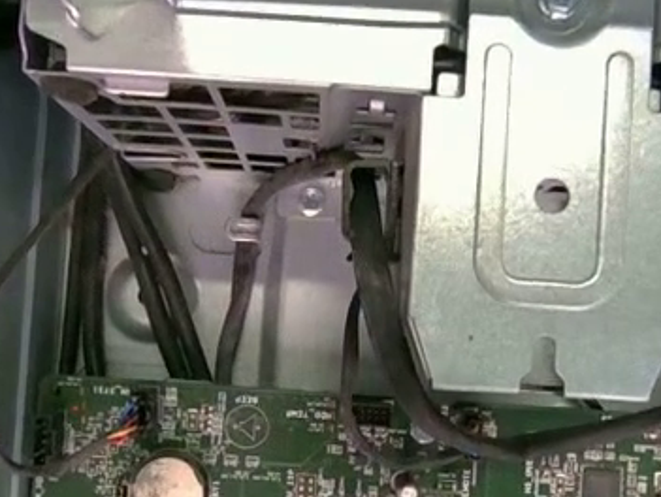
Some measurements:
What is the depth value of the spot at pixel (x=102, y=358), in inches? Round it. Around 9 inches
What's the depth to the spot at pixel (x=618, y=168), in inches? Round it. Around 5 inches
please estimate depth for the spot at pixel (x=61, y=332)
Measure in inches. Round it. Around 9 inches
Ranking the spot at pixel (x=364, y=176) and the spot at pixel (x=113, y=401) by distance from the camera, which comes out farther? The spot at pixel (x=113, y=401)
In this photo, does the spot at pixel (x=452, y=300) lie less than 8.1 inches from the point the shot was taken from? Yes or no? Yes
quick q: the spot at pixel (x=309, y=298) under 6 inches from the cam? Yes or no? No
